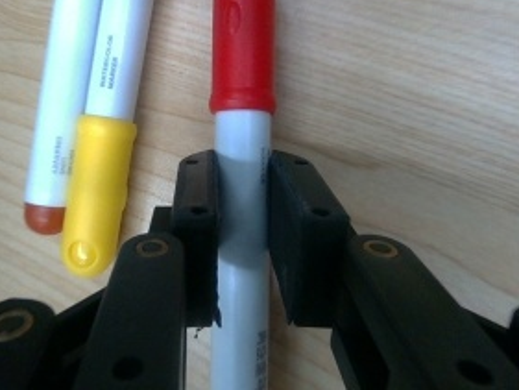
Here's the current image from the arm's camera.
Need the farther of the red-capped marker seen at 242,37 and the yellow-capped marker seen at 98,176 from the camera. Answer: The yellow-capped marker
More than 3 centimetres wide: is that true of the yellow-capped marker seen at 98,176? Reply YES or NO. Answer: NO
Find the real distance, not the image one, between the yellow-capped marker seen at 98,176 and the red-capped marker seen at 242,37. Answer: 2.2 inches
